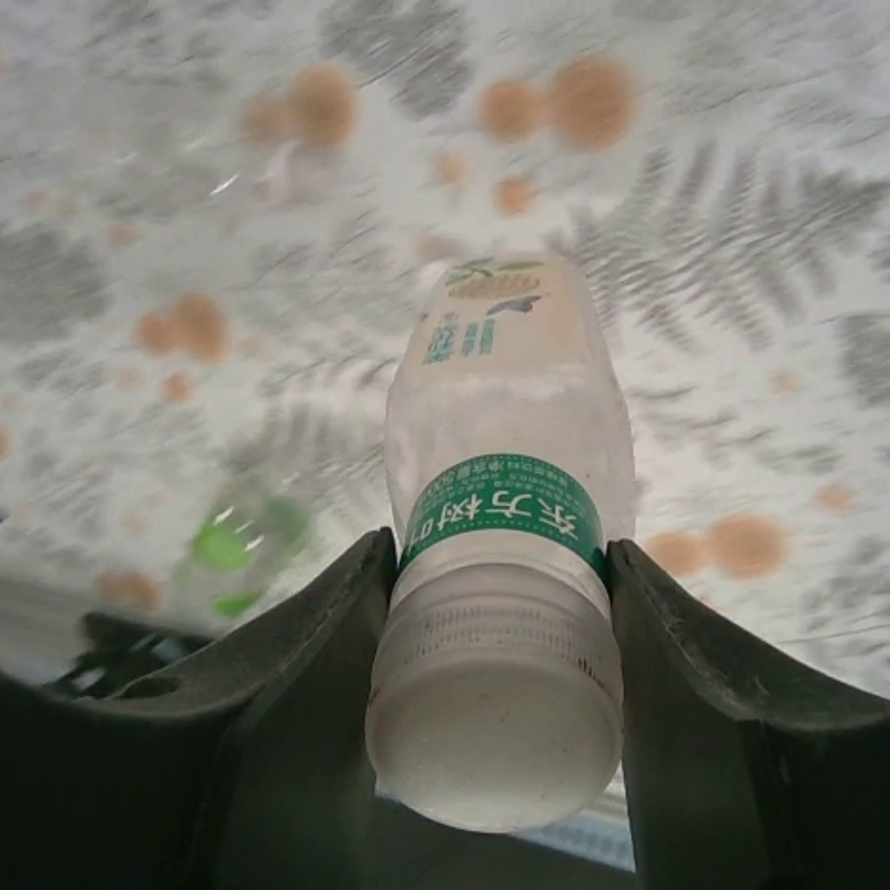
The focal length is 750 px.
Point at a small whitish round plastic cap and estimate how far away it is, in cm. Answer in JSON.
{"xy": [495, 723], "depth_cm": 11.1}
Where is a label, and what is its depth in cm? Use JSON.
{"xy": [512, 493], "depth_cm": 13.8}
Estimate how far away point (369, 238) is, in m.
0.416
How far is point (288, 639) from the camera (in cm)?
9.0
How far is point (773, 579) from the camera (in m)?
0.406
